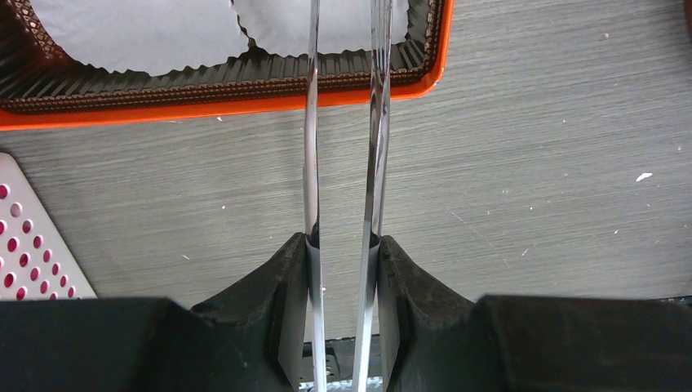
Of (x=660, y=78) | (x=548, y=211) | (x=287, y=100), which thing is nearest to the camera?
(x=287, y=100)

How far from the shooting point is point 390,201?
26.7 centimetres

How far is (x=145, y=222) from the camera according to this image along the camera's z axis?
10.44 inches

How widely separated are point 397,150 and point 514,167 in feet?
0.291

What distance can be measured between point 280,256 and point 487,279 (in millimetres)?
286

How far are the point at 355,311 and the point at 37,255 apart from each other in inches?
10.51

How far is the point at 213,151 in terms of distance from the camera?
228 mm

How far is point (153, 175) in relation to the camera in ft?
0.780

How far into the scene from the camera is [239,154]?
0.231 meters

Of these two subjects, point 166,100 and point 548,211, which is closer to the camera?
point 166,100

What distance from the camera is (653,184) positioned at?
0.895 ft

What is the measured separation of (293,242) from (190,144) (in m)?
0.134

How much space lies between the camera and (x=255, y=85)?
152 millimetres

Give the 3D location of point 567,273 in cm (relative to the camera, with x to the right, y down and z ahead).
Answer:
(21.9, 7.4, 34.4)

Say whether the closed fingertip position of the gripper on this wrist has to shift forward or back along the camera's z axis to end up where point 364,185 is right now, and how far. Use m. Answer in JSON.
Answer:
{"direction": "forward", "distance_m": 0.105}

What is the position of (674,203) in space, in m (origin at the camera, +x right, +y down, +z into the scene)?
(0.272, 0.004, 0.288)

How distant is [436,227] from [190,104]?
209 mm

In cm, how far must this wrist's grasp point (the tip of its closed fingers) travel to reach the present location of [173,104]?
9.1

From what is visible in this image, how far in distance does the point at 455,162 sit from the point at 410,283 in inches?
6.87

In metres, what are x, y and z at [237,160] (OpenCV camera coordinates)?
(-0.072, -0.025, 0.234)

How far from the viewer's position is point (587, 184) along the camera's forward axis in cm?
26.8

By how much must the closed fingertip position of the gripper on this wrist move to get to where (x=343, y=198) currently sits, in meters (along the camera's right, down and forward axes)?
(0.001, -0.018, 0.112)

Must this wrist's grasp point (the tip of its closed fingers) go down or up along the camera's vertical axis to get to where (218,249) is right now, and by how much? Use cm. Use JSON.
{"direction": "down", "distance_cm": 2.4}

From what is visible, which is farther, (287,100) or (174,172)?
(174,172)

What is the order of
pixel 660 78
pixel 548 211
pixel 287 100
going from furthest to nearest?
pixel 548 211 → pixel 660 78 → pixel 287 100

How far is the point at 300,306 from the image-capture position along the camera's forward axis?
0.347ft

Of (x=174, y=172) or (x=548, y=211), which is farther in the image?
(x=548, y=211)
